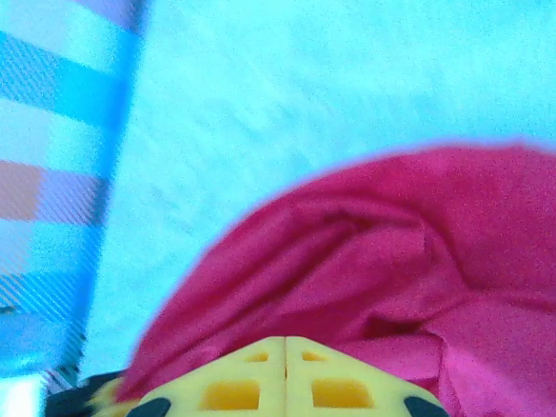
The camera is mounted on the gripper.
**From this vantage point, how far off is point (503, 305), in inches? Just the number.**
8.8

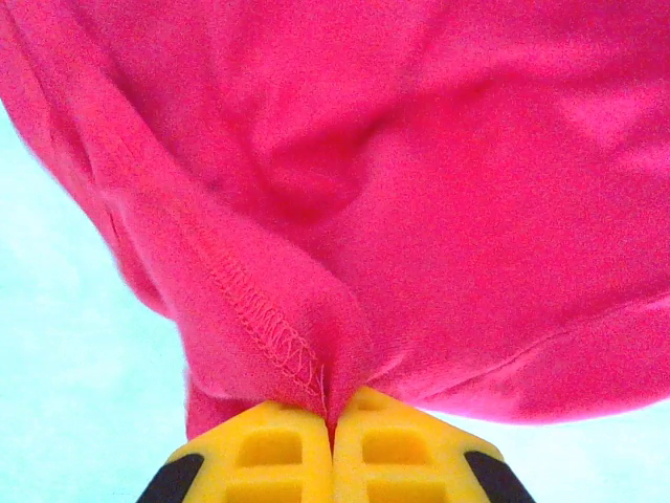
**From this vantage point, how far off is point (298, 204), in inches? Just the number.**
7.7

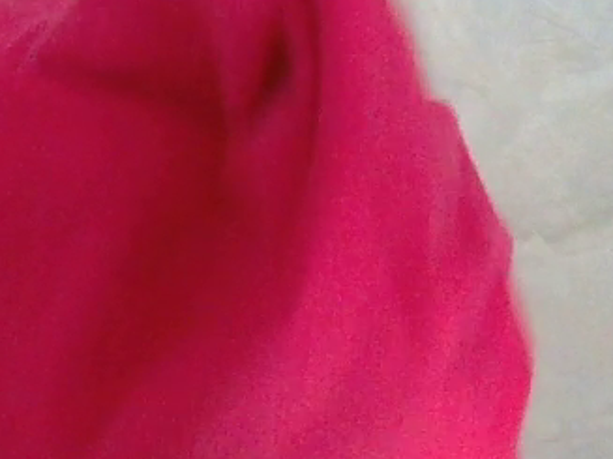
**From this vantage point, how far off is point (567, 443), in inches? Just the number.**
15.2

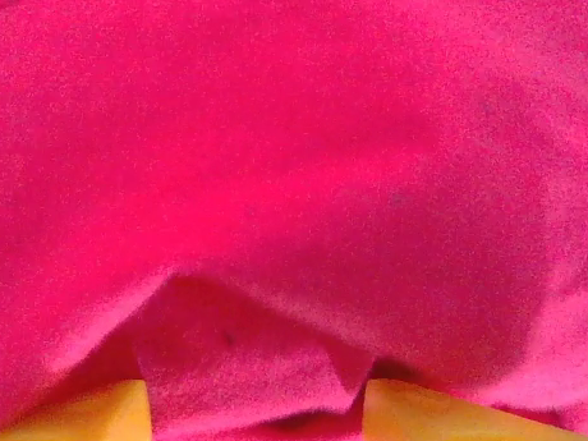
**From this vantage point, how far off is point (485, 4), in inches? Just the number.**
4.4

